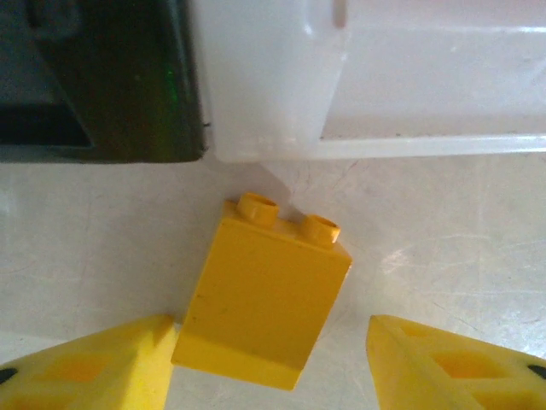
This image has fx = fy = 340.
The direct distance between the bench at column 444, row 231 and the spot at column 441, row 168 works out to 18 mm.
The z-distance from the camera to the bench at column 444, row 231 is 93 mm.
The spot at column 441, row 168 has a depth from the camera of 89 mm.
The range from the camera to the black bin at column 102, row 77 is 38 mm.
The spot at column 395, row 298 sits 97 mm from the camera.
